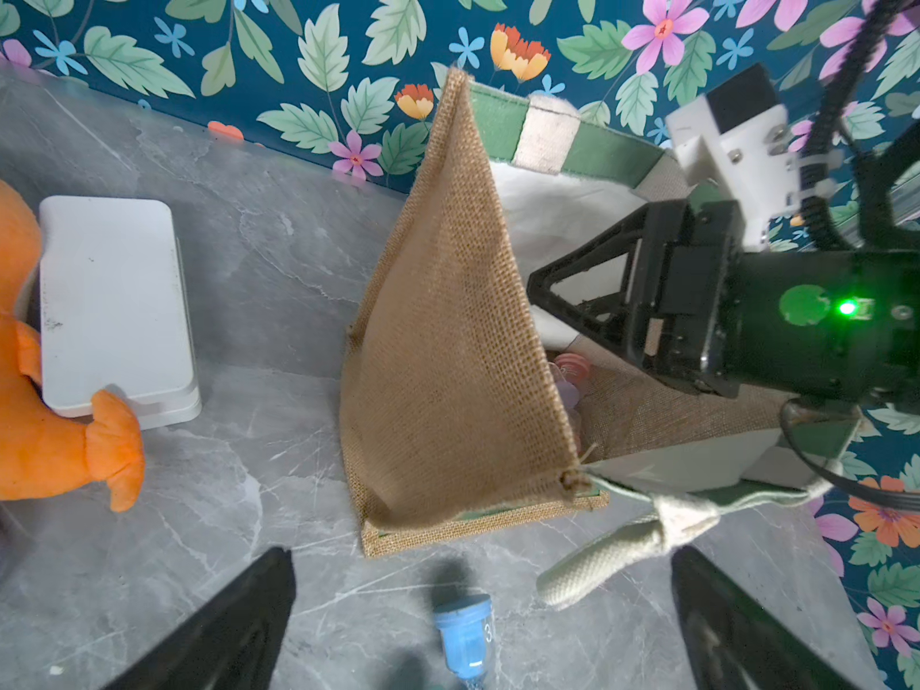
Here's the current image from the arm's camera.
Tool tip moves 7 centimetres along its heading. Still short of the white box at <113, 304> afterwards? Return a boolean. true
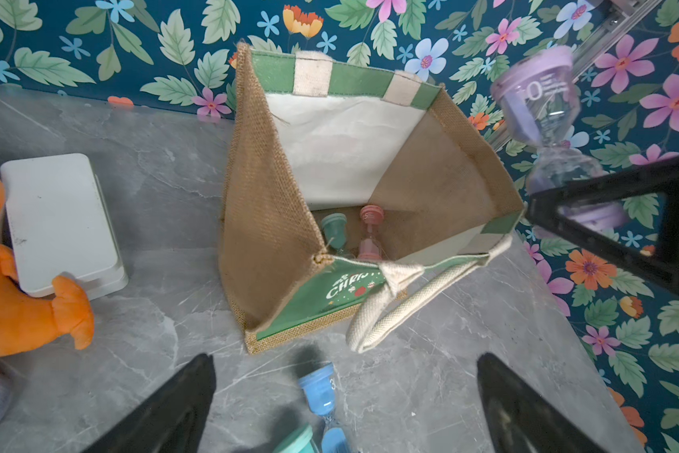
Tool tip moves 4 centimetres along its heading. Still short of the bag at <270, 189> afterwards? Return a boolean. true
